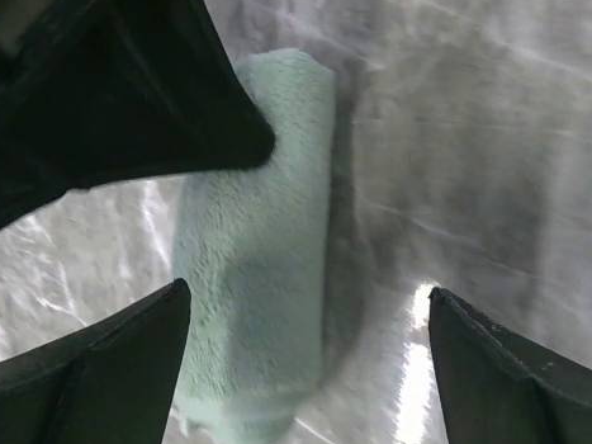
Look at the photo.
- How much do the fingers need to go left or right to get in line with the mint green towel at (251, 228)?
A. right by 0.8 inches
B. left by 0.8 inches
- B. left by 0.8 inches
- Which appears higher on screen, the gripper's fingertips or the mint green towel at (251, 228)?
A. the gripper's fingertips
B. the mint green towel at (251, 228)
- B. the mint green towel at (251, 228)
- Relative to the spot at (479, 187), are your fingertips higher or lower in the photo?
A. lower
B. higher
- A. lower
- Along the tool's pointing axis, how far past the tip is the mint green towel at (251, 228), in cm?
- 3.0 centimetres
